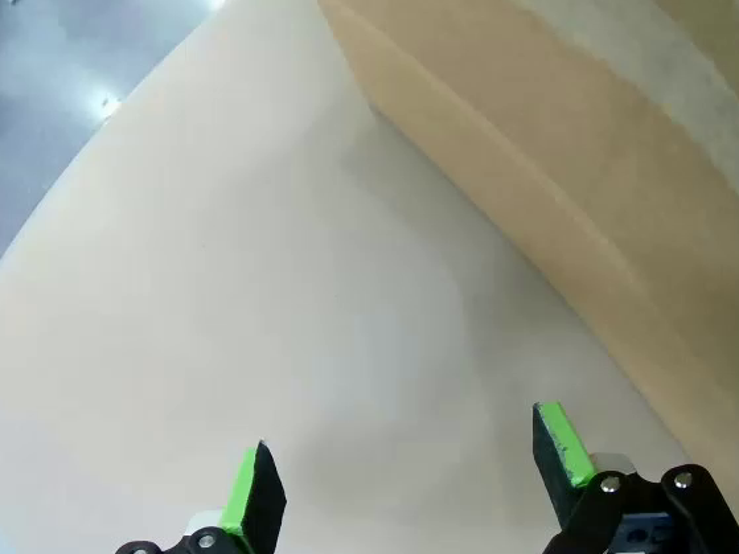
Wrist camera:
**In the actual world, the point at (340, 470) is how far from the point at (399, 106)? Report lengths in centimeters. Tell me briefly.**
Best guess: 18.9 centimetres.

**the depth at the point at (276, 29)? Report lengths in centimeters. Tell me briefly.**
It's about 29.5 centimetres away.

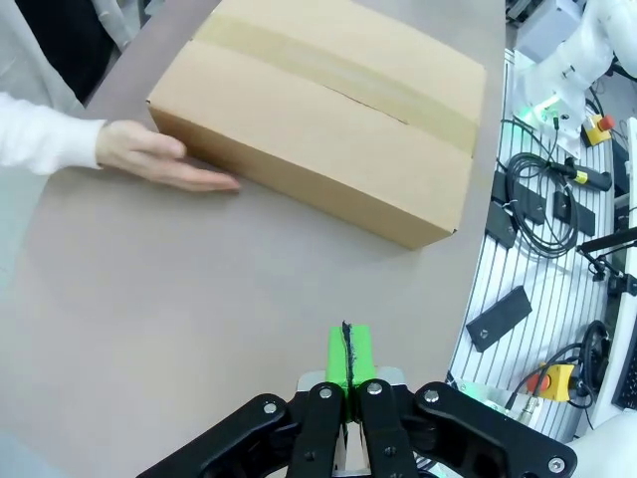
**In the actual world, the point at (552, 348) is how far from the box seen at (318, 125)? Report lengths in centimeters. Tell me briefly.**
Best guess: 67.2 centimetres.

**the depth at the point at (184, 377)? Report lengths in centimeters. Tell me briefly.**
It's about 38.5 centimetres away.

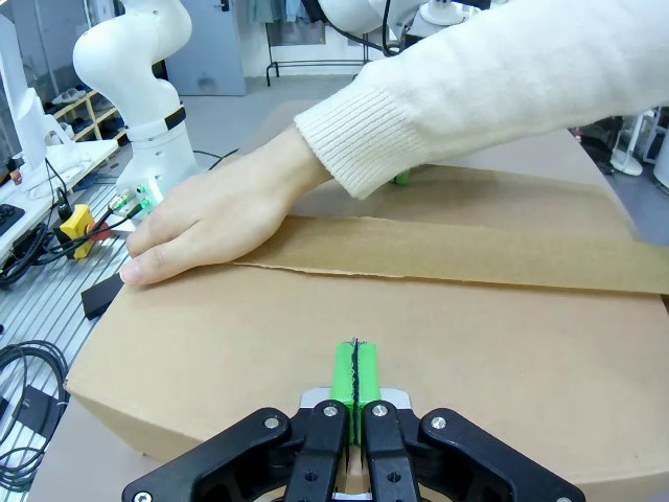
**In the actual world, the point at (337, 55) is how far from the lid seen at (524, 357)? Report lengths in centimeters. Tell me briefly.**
Best guess: 407.6 centimetres.

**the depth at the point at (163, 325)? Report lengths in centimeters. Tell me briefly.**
It's about 17.8 centimetres away.

